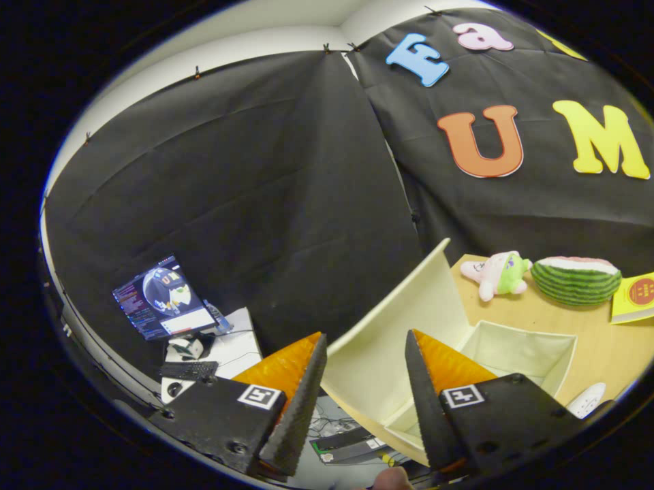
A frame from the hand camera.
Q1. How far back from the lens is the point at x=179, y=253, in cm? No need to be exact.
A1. 88 cm.

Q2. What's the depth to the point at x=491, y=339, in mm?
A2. 292 mm.

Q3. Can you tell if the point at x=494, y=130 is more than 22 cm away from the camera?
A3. Yes.

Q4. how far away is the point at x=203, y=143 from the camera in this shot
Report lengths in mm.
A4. 755 mm.

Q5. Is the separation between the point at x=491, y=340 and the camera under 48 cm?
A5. Yes.

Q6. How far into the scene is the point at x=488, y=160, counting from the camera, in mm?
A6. 570 mm.

